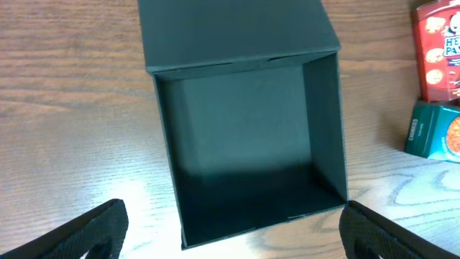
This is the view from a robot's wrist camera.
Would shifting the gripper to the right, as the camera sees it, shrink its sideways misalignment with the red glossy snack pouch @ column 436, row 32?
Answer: yes
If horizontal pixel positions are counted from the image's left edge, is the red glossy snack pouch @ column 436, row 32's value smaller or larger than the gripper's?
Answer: larger
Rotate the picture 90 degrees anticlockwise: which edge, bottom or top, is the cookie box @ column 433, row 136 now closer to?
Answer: top
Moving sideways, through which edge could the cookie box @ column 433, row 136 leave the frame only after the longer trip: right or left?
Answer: left
